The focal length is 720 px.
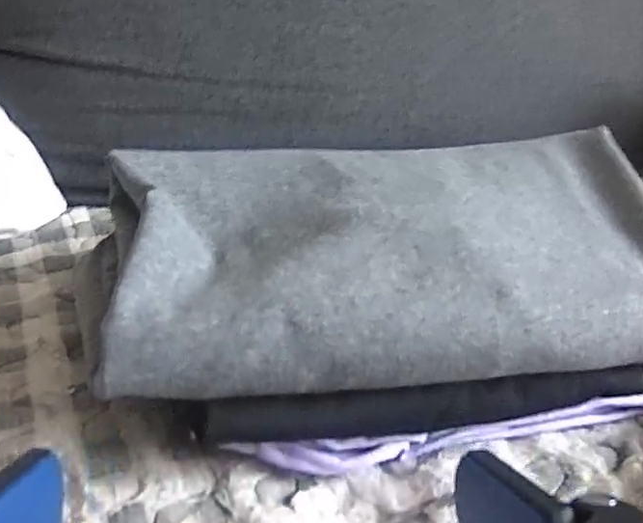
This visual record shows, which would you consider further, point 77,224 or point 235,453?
point 77,224

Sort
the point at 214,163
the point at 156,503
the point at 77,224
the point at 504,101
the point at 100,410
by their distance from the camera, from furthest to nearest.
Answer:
the point at 504,101
the point at 77,224
the point at 214,163
the point at 100,410
the point at 156,503

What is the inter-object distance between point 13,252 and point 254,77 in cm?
17.4

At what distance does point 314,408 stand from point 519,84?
309 millimetres

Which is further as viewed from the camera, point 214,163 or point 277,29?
point 277,29

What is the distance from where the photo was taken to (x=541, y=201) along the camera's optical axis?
332mm

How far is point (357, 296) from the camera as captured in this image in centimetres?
24.3

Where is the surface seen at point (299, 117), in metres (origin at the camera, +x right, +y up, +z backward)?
(-0.013, 0.087, -0.428)

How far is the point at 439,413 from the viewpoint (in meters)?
0.261

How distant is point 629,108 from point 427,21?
18.0 centimetres

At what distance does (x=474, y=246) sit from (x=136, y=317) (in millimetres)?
132

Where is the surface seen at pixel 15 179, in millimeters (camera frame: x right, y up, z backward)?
(-178, 49, -394)

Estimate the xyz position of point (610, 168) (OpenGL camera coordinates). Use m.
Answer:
(0.153, 0.050, -0.357)

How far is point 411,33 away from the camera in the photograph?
43.7 centimetres

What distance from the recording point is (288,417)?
0.239m

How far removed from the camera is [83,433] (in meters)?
0.259

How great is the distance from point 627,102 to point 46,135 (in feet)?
1.344

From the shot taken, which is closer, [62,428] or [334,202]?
[62,428]

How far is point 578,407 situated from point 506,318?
68 millimetres

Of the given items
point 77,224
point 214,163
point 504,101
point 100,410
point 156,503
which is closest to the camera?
point 156,503

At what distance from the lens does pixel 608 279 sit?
0.286 meters

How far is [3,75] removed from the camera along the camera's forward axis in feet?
1.383

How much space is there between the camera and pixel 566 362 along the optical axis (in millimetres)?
265
